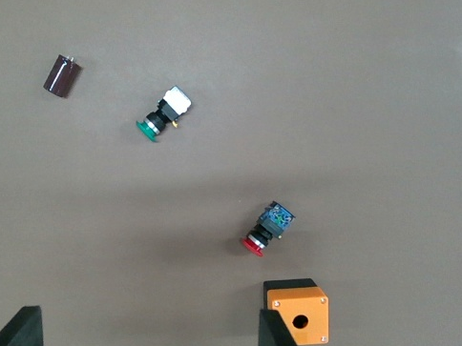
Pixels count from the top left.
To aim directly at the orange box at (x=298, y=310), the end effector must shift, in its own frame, down.
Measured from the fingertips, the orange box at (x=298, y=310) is 40.2 centimetres away.
